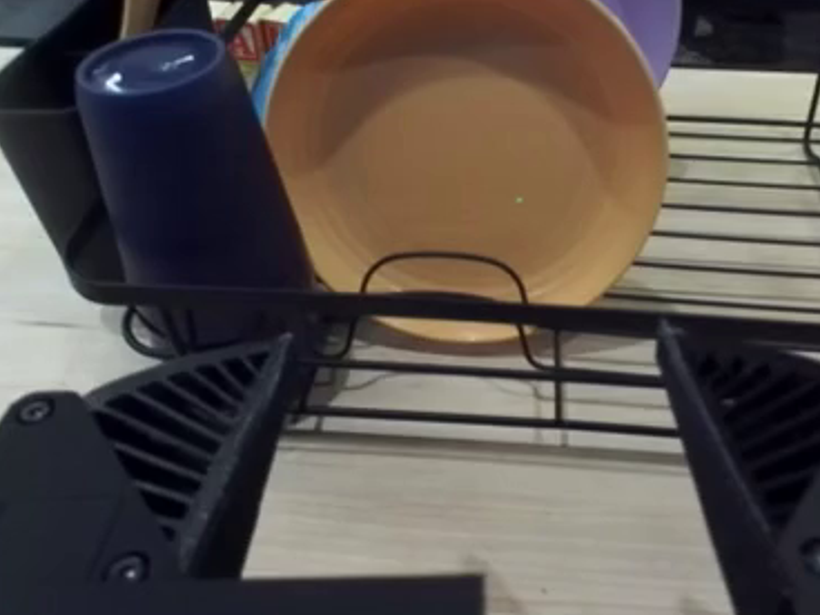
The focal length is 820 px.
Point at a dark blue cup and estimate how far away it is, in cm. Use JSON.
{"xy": [192, 186], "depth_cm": 28.4}
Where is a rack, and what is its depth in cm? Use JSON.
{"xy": [785, 217], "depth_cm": 48.8}
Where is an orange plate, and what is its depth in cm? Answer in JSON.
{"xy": [464, 123], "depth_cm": 36.4}
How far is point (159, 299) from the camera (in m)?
0.291
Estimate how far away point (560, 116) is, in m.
0.359
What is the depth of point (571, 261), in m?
0.378
